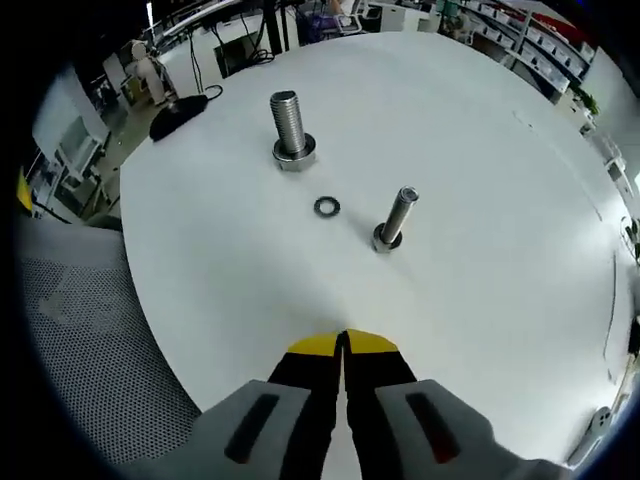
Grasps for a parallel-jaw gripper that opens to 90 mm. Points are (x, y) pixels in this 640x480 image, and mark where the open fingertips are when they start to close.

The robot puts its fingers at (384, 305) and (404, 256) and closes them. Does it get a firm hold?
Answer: No

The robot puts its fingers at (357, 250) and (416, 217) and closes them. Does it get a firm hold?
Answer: Yes

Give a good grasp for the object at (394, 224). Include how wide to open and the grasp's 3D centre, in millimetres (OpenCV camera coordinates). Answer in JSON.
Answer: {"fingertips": [[366, 220], [412, 244]], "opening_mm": 32, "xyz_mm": [35, -2, 126]}

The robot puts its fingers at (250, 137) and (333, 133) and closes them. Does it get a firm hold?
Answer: Yes

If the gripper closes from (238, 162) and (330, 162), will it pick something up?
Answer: No

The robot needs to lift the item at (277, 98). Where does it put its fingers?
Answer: [[248, 144], [333, 119]]

